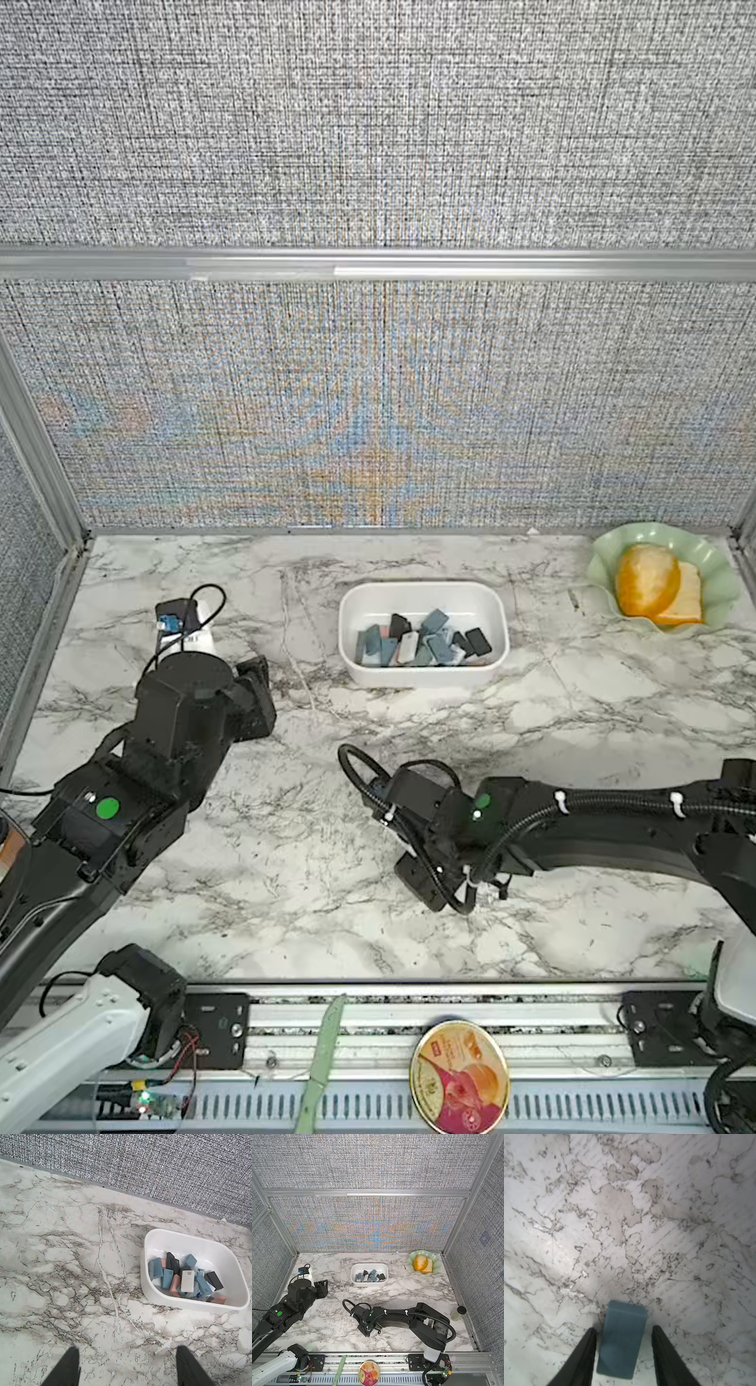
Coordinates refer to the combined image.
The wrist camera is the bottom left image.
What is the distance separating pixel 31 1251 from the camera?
38.4 centimetres

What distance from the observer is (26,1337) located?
0.31 meters

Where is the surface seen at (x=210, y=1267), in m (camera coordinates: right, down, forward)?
(0.223, 0.016, 0.505)

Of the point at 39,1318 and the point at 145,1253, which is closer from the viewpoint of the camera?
the point at 39,1318

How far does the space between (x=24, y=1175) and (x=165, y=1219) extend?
0.40 m

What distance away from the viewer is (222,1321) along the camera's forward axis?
0.44 m

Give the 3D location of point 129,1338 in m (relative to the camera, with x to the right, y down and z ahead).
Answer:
(0.006, 0.135, 0.360)

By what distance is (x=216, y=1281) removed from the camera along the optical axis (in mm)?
478

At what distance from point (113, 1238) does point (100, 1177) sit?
8.64 inches

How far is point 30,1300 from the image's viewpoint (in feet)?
1.12

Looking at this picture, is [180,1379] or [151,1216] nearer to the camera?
[180,1379]

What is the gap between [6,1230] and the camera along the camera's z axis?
38.9 cm

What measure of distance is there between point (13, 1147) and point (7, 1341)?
463 millimetres

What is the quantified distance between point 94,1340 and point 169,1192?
470 mm

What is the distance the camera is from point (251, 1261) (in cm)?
57.2

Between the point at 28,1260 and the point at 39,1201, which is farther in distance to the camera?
the point at 39,1201

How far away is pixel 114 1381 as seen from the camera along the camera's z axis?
321 mm
